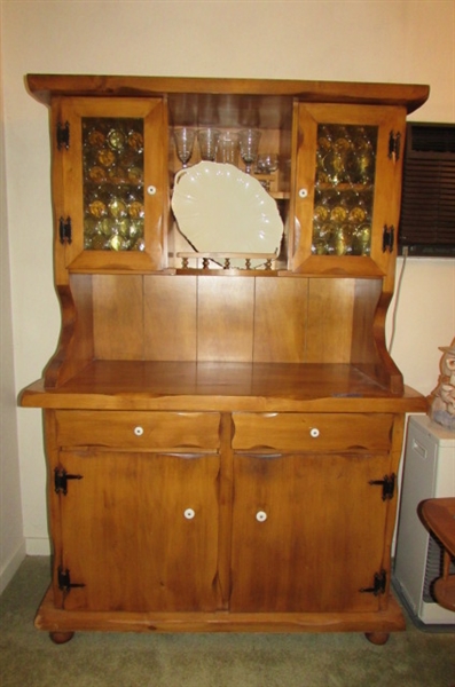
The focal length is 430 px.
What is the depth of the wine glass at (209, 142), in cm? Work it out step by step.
Edge pixels: (208, 127), (206, 160)
Actual span ≈ 11.8 cm
Span in pixels = √((208 − 206)² + (160 − 127)²) = 33 px
Distance = focal length × actual span ÷ span in pixels = 430 × 11.8 ÷ 33 = 153.8 cm
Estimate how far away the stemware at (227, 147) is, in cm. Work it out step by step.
Edge pixels: (229, 130), (226, 163)
Actual span ≈ 11.7 cm
Span in pixels = √((229 − 226)² + (163 − 130)²) = 33 px
Distance = focal length × actual span ÷ span in pixels = 430 × 11.7 ÷ 33 = 152.5 cm
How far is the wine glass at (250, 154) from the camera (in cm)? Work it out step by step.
Edge pixels: (249, 129), (249, 173)
Actual span ≈ 15.9 cm
Span in pixels = 173 − 129 = 44 px
Distance = focal length × actual span ÷ span in pixels = 430 × 15.9 ÷ 44 = 155.4 cm
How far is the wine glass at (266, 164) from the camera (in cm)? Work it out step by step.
Edge pixels: (256, 164), (278, 164)
Actual span ≈ 8.3 cm
Span in pixels = 278 − 256 = 22 px
Distance = focal length × actual span ÷ span in pixels = 430 × 8.3 ÷ 22 = 162.2 cm
